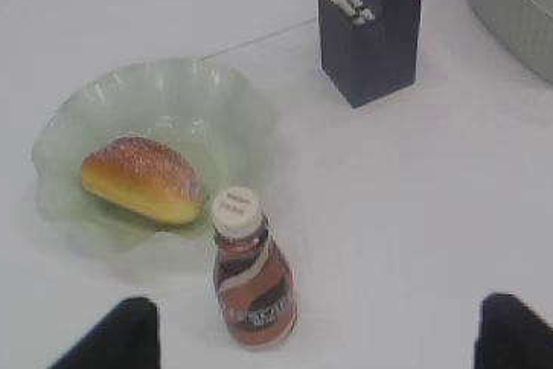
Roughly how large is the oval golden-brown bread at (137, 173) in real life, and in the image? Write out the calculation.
True size ≈ 10.3 cm
Edge pixels: (93, 154), (202, 201)
Size in the image = sqrt((202 - 93)^2 + (201 - 154)^2) = 119 px
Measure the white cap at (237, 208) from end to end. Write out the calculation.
True size ≈ 3.4 cm
Edge pixels: (237, 186), (237, 238)
Size in the image = 238 - 186 = 52 px
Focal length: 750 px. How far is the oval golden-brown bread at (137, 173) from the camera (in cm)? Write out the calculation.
Depth = focal length * true size / size in the image = 750 * 10.3 / 119 = 64.9 cm
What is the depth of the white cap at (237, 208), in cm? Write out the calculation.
Depth = focal length * true size / size in the image = 750 * 3.4 / 52 = 49.0 cm
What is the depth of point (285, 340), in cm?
59.2
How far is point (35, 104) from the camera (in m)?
0.775
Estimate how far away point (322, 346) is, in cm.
58.8
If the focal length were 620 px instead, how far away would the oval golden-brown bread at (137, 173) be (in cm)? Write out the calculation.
Depth = focal length * true size / size in the image = 620 * 10.3 / 119 = 53.7 cm
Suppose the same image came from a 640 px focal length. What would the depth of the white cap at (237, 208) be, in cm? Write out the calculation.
Depth = focal length * true size / size in the image = 640 * 3.4 / 52 = 41.8 cm
